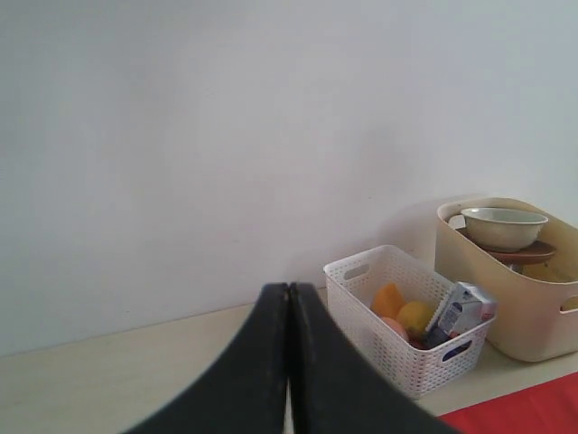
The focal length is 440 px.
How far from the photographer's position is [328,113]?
65.7 centimetres

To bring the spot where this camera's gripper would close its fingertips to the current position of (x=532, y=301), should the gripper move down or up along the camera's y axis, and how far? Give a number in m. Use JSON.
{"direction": "down", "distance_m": 0.103}

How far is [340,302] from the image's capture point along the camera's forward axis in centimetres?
67.0

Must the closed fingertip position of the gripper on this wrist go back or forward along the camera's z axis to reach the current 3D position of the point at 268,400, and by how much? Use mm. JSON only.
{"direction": "back", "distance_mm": 53}

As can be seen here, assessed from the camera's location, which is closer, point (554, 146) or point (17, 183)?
point (17, 183)

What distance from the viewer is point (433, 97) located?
0.70 metres

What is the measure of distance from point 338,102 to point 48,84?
0.38m

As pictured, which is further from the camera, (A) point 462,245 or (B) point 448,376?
(A) point 462,245

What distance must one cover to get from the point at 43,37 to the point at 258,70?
25.3 cm

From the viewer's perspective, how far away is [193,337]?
688mm

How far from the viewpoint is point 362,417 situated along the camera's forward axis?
0.06m

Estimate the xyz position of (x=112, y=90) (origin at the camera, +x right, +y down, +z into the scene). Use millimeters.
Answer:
(-216, -131, 552)

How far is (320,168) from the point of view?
691mm

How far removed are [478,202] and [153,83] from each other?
1.900 feet

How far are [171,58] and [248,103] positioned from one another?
0.12 m

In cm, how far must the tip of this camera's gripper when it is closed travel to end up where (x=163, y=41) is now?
50.6

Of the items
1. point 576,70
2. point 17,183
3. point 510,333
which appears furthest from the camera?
point 576,70

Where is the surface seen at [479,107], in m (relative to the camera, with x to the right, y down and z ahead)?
(0.316, -0.149, 0.740)

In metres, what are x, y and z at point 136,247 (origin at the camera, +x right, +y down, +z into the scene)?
(-0.220, 0.072, 0.649)

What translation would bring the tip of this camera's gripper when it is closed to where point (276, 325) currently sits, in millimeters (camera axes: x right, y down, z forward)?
(-4, -5, -28)

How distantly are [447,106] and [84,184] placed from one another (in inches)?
21.86

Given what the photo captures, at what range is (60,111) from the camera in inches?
21.42

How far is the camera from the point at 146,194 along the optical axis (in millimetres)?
621

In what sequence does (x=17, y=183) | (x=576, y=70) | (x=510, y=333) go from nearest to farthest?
(x=17, y=183)
(x=510, y=333)
(x=576, y=70)

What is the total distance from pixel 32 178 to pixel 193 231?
0.725ft

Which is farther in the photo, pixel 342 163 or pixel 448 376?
pixel 342 163

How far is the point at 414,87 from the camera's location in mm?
685
